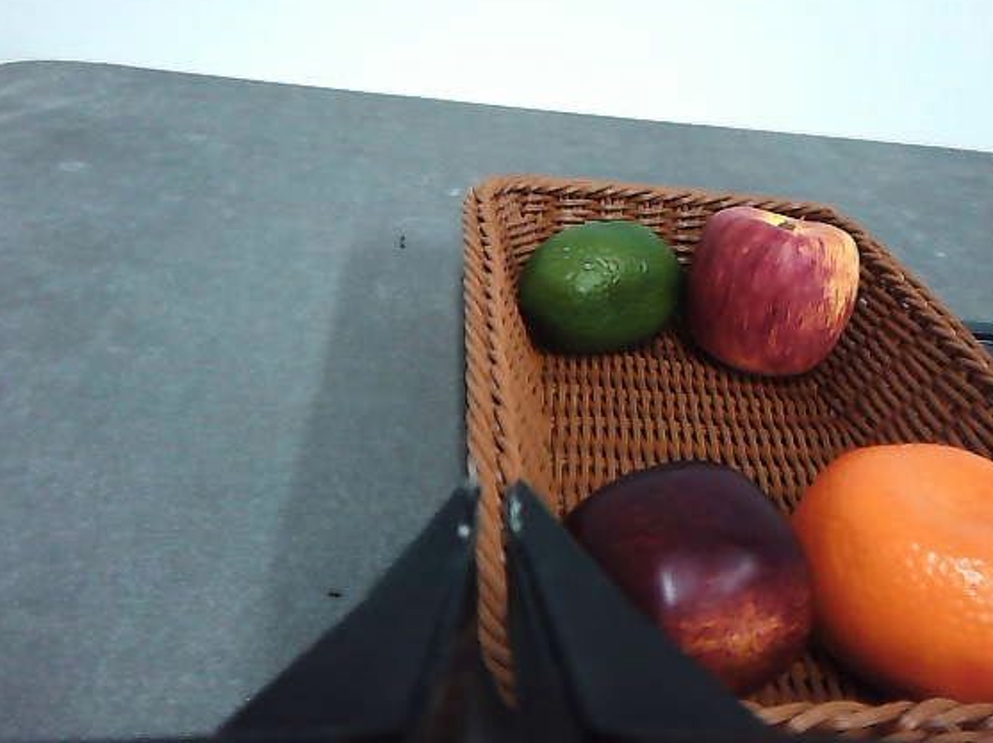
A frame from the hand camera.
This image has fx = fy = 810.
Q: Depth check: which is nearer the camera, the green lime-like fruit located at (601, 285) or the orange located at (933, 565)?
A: orange
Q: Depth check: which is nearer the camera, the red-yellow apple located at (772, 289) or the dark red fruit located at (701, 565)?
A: dark red fruit
